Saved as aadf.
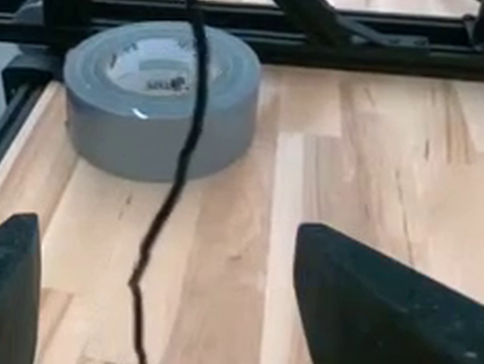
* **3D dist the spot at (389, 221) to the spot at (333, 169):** 5.5 cm
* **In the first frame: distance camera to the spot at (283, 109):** 51.6 cm
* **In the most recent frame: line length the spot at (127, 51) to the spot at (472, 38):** 28.2 cm
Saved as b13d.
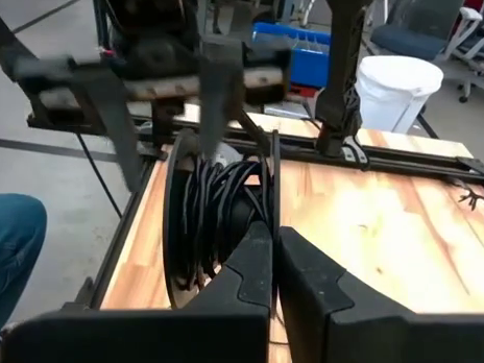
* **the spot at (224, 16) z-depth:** 308.2 cm
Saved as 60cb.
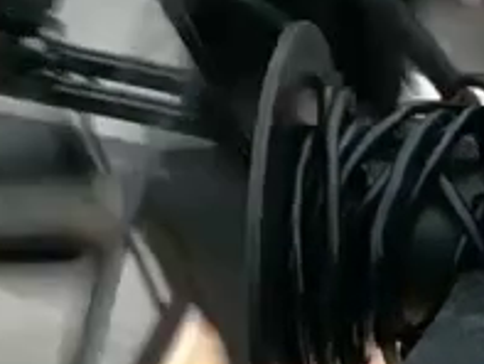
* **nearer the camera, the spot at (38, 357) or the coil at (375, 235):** the coil at (375, 235)
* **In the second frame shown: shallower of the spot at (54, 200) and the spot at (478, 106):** the spot at (54, 200)
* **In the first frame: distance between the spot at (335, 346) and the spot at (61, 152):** 38.6 cm
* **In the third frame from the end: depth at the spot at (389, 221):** 42.8 cm
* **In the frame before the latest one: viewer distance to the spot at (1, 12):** 322.8 cm
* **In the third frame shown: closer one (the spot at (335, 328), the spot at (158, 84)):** the spot at (335, 328)
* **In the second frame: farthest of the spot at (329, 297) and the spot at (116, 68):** the spot at (116, 68)
